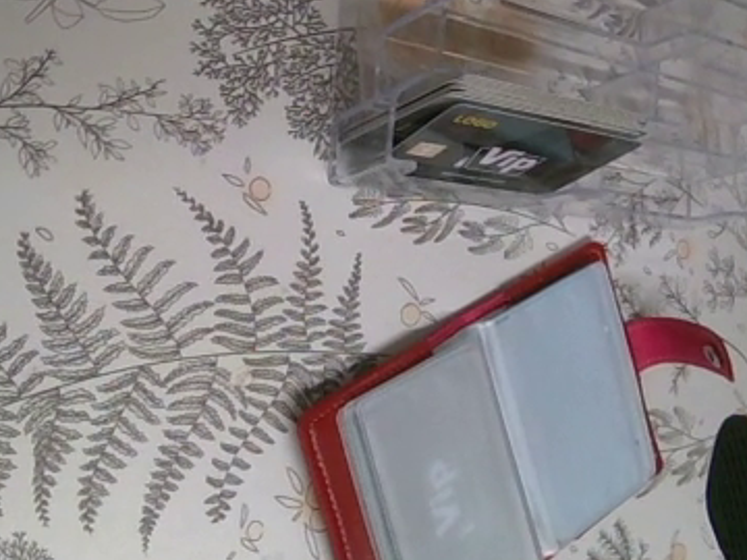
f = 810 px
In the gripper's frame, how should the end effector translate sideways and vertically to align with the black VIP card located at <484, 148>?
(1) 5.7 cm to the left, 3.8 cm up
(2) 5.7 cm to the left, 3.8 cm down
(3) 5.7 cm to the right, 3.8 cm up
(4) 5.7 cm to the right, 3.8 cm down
(4) 5.7 cm to the right, 3.8 cm down

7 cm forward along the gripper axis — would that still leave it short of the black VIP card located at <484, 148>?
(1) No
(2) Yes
(2) Yes

